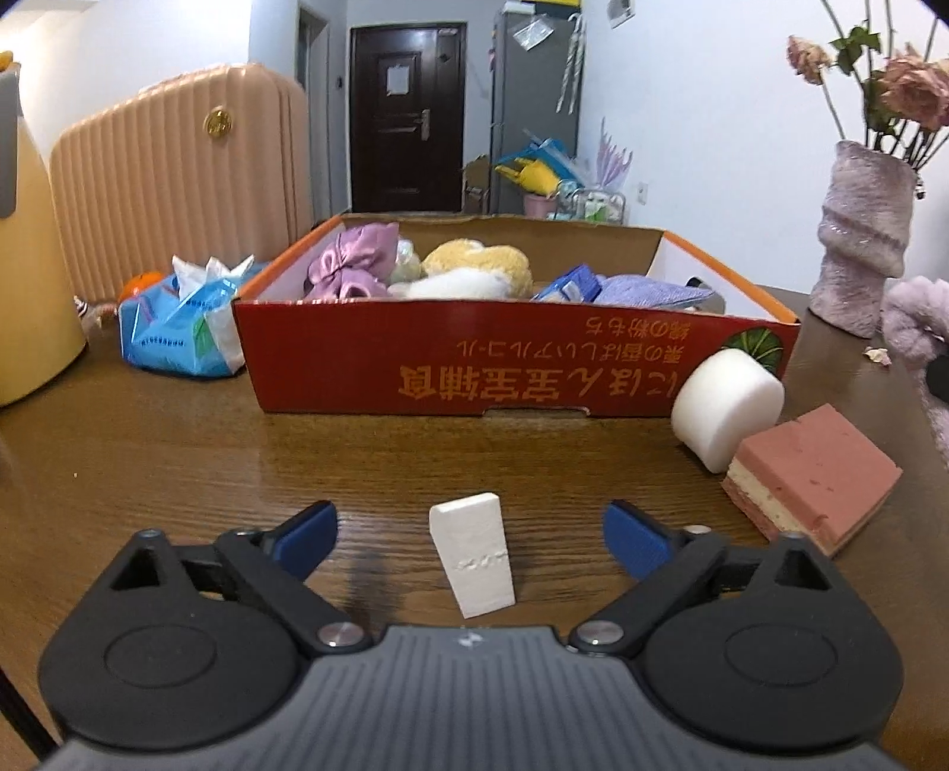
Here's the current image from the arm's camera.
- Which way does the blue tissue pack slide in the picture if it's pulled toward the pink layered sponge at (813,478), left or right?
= right
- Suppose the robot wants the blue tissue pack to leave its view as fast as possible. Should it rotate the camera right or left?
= right
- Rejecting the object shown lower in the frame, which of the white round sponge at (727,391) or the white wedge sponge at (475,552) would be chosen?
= the white round sponge
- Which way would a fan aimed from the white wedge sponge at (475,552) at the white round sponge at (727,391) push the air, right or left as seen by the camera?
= right
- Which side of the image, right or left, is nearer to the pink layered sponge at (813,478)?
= right
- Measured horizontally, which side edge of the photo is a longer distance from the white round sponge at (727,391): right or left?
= left
